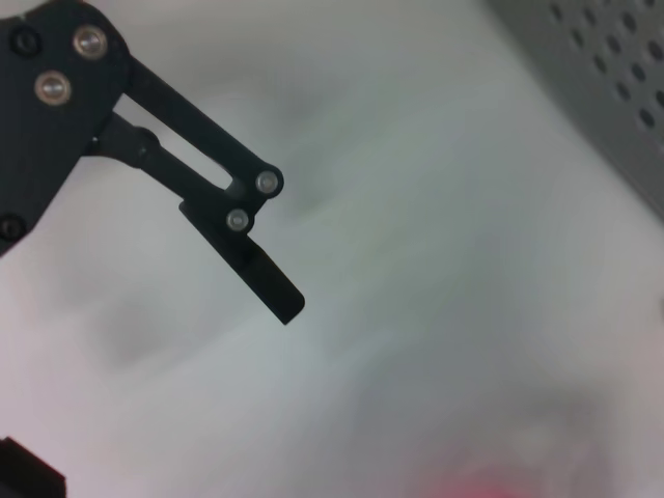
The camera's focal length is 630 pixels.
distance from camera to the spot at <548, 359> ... 20.2 cm
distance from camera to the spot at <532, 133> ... 22.0 cm
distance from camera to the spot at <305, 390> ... 20.3 cm
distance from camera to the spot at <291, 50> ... 23.2 cm
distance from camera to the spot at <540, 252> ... 21.0 cm
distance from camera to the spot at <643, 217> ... 21.0 cm
